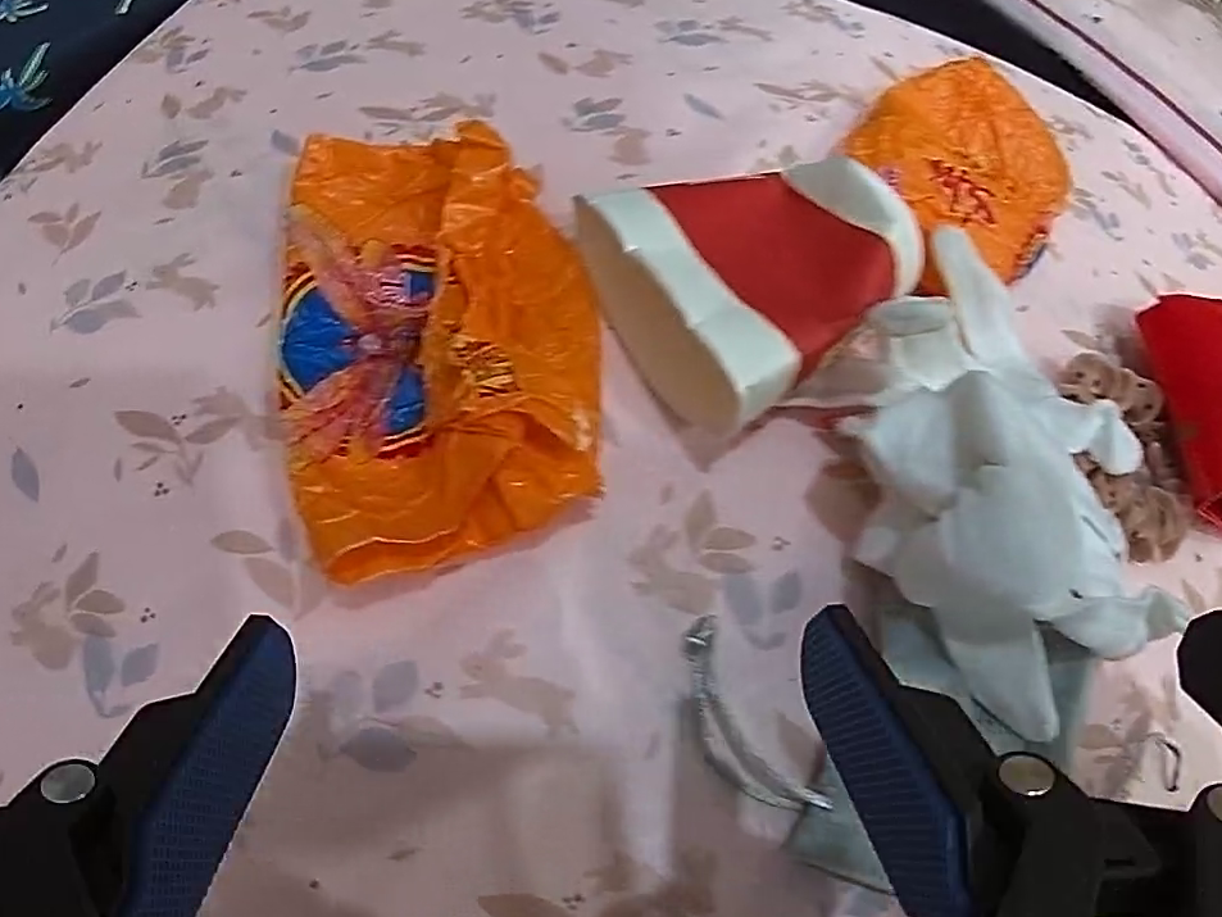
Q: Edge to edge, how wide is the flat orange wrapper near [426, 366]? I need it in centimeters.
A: Approx. 8.8 centimeters
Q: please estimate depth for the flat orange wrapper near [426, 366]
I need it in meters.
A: Approx. 0.210 meters
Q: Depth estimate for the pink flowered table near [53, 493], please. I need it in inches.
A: Approx. 7.6 inches
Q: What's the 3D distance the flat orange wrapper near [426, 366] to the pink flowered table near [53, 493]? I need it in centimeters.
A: Approx. 11.5 centimeters
